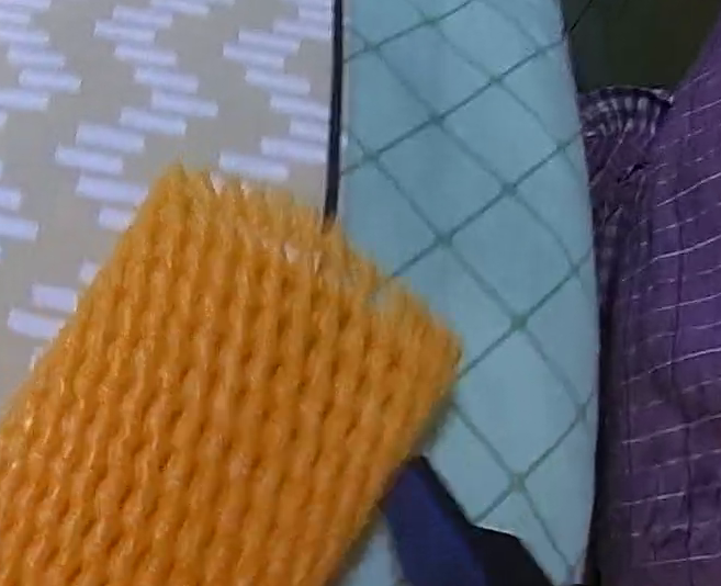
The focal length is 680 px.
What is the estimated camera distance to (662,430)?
0.189 metres

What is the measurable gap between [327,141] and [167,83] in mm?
42

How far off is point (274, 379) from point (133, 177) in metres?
0.060

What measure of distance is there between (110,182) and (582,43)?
1.149m

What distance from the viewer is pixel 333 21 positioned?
18.1cm

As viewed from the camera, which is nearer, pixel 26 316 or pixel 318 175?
pixel 26 316

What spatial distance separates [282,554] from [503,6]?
178 mm

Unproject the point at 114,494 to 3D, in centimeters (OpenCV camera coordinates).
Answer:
(-4.0, 3.4, 10.3)

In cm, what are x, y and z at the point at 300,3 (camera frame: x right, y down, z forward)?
(-1.4, -8.2, 18.0)

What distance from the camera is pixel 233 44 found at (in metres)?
0.167

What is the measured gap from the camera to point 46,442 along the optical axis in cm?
10.4

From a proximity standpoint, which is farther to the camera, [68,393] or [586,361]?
[586,361]

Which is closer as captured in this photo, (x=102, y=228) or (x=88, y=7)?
(x=102, y=228)

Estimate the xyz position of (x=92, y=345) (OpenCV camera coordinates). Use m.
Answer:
(-0.047, 0.009, 0.112)

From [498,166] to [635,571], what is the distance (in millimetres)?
126

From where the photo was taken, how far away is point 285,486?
112mm

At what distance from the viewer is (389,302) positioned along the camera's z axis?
12.8 centimetres

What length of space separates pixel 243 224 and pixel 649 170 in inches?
7.27

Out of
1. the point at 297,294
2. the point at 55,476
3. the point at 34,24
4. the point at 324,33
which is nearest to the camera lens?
the point at 55,476

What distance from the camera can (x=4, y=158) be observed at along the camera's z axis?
0.136 metres

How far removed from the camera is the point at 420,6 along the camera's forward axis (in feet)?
0.635

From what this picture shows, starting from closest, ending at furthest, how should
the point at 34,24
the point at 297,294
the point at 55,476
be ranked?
the point at 55,476
the point at 297,294
the point at 34,24

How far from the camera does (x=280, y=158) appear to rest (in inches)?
6.17
